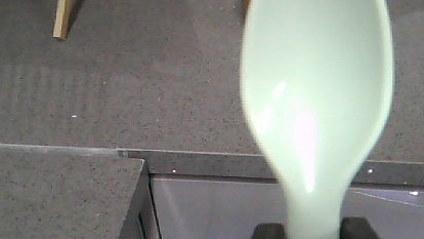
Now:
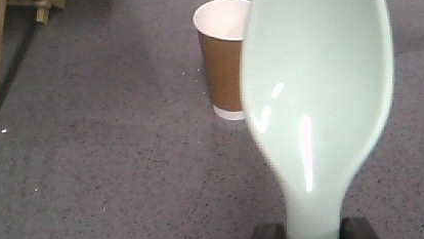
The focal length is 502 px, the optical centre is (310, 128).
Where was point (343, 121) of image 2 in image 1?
moved
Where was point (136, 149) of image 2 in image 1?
[183, 59]
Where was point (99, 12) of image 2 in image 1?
out of view
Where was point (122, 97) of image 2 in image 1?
[171, 23]
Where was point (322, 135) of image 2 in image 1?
moved
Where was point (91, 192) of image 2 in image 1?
[148, 86]
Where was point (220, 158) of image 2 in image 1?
hidden
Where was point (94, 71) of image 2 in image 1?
[147, 3]
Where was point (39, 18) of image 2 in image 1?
out of view
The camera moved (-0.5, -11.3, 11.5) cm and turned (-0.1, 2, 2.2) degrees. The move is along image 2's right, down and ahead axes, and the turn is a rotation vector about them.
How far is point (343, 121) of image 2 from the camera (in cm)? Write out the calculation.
Same point in image 1: it moved, so can't triangulate
Depth ≈ 12.4 cm
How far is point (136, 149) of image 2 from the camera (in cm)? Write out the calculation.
Same point in image 1: (183, 59)
Lens distortion: small
Without the rotation = (183, 59) rotated by (0.1, -2, -2.2) degrees = (162, 63)
Parallax in y = 63 − 149 = -86 px
Pixels from centre = 63 − 128 = -65 px
Depth = (focal length × move down − pixels from centre × move ahead) ÷ parallax = (502 × (-11.3) − (-65) × 11.5) ÷ (-86) = (-5672.6 − (-747.5)) ÷ (-86) = -4925.1 ÷ (-86) = 57.3 cm
